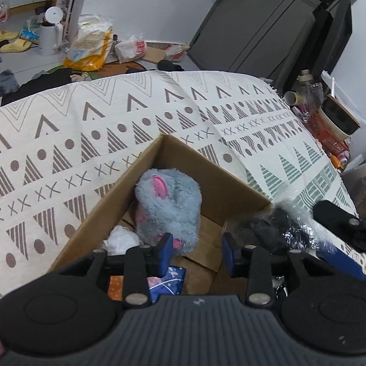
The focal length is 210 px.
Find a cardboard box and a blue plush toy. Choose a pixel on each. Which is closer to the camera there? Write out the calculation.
Cardboard box: pixel (223, 180), depth ≈ 23.9 cm
Blue plush toy: pixel (170, 208), depth ≈ 20.8 cm
Comparison: 20.8 < 23.9
Closer to the camera: blue plush toy
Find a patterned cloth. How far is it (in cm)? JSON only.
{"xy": [60, 146], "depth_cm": 25.0}
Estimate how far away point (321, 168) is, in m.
0.533
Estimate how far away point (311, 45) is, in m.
0.569
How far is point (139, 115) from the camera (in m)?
0.339
